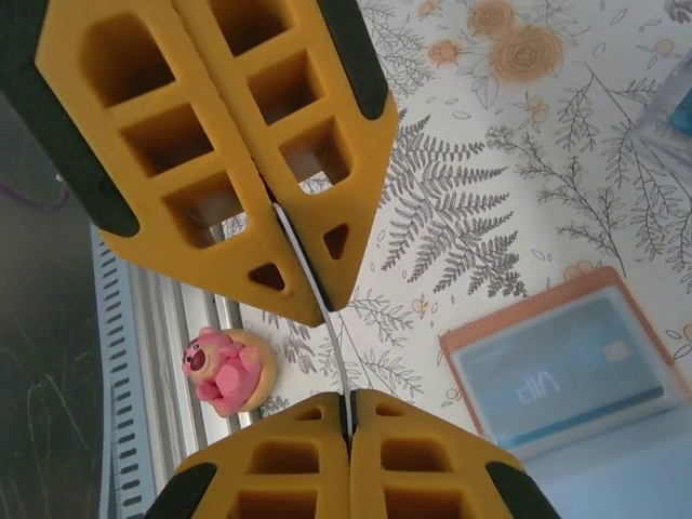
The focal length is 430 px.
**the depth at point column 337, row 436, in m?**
It's about 0.071 m away.

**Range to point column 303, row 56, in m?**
It's 0.066 m away.

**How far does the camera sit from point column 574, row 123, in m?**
It's about 0.262 m away.

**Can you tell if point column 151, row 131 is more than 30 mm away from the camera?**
yes

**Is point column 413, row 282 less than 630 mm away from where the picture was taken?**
yes

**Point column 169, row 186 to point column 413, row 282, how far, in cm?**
About 22.4 cm.

